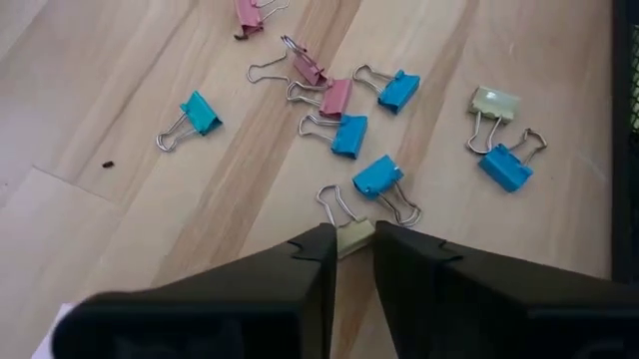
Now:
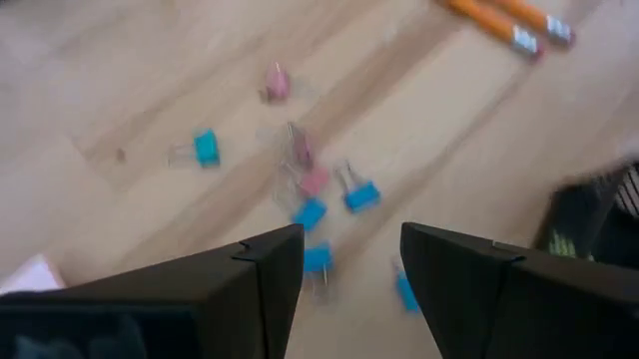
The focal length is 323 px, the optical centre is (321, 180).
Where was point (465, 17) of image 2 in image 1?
out of view
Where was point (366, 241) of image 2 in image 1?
[426, 138]
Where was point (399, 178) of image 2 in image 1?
[430, 56]
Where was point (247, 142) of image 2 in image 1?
[242, 89]
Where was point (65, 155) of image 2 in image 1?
[46, 190]
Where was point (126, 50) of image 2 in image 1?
[60, 50]
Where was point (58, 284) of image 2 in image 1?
hidden
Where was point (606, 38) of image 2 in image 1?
out of view
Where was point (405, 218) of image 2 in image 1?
[458, 96]
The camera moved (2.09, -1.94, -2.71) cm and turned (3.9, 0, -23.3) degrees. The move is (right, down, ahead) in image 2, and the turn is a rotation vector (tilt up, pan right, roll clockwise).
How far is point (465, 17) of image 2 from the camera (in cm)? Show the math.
Same point in image 1: out of view, so can't triangulate
Estimated depth ~ 20.1 cm
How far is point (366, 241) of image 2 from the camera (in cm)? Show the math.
Same point in image 1: (426, 138)
Lens distortion: small
With the camera's turn undone = (426, 138) rotated by (-3.9, 0, 23.3) degrees = (429, 204)
Shift in x = 429 - 366 = 63 px
Pixels from centre = 429 - 321 = 108 px
Depth = (focal length * move right - pixels from centre * move ahead) / shift = (323 * 2.09 - 108 * (-2.71)) / 63 = (675.07 - (-292.68)) / 63 = 967.75 / 63 = 15.4 cm
